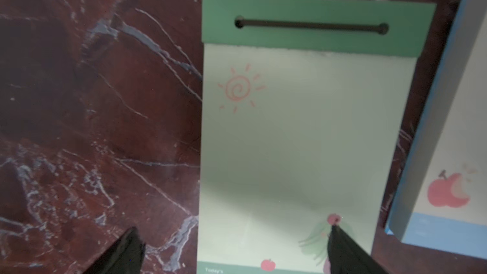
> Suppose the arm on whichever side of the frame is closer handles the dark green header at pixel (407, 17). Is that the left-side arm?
no
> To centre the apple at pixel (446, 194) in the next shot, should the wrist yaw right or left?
right
